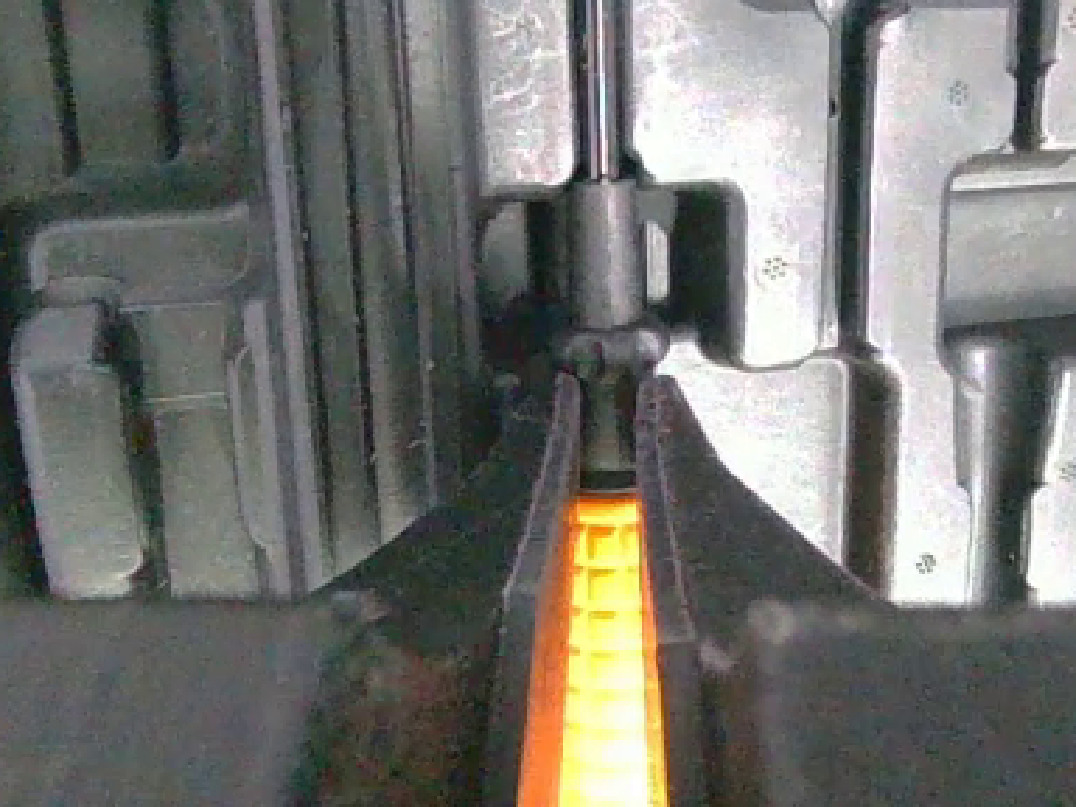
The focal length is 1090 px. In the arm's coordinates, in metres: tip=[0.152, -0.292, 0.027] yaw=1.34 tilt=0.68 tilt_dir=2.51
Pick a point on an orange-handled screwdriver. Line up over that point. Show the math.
Orange-handled screwdriver: at (603, 620)
Going straight down, the gripper lands at: (604, 401)
Offset right in the image: about -0.006 m
Offset up in the image: about -0.020 m
Image right, in the arm's axes = (cos(yaw), sin(yaw)) = (cos(1.34), sin(1.34)) = (0.229, 0.973)
Image up, in the arm's axes = (-sin(yaw), cos(yaw)) = (-0.973, 0.229)
Move = offset right * image right + offset up * image up = -0.006 * (0.229, 0.973) + (-0.020) * (-0.973, 0.229) = (0.018, -0.010) m
New position = tip + move = (0.152, -0.292) + (0.018, -0.010) = (0.170, -0.302) m
Length of the move = sqrt(0.018^2 + (-0.010)^2) = 0.021 m
Lined up before moving (within 0.02 m)? 0.021 >= 0.02, so no
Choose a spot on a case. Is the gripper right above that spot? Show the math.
Case: at (934, 225)
Going straight down, the gripper lands at: (604, 401)
Offset right in the image: about 0.049 m
Offset up in the image: about 0.022 m
Image right, in the arm's axes = (cos(yaw), sin(yaw)) = (cos(1.34), sin(1.34)) = (0.229, 0.973)
Image up, in the arm's axes = (-sin(yaw), cos(yaw)) = (-0.973, 0.229)
Move = offset right * image right + offset up * image up = 0.049 * (0.229, 0.973) + 0.022 * (-0.973, 0.229) = (-0.010, 0.053) m
New position = tip + move = (0.152, -0.292) + (-0.010, 0.053) = (0.142, -0.239) m
Length of the move = sqrt((-0.010)^2 + 0.053^2) = 0.054 m
Lined up (within 0.02 m)? 0.054 >= 0.02, so no
